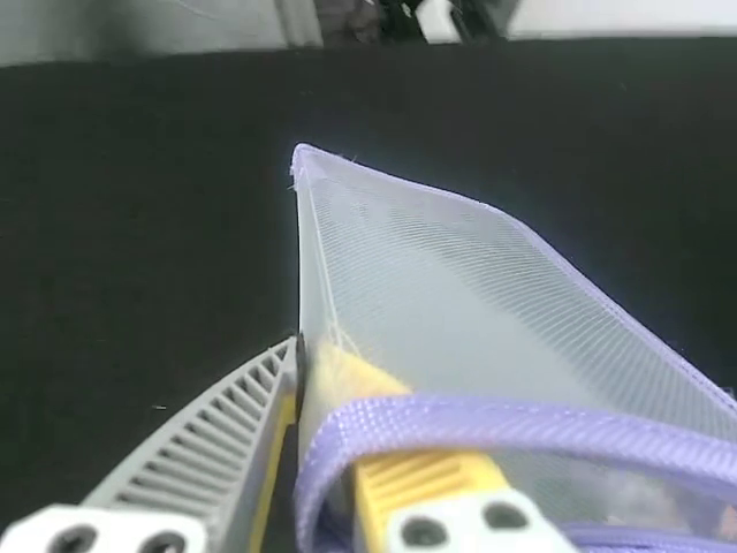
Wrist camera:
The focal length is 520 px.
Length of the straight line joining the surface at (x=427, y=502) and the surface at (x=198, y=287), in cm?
roughly 23.1 centimeters
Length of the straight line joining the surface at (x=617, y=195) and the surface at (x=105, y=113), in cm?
roughly 32.7 centimeters
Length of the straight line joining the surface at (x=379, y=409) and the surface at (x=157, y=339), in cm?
roughly 21.1 centimeters
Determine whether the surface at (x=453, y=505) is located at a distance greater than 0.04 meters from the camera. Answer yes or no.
yes
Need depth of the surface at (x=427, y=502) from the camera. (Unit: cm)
roughly 7.3 centimeters
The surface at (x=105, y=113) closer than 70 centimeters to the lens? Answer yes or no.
yes
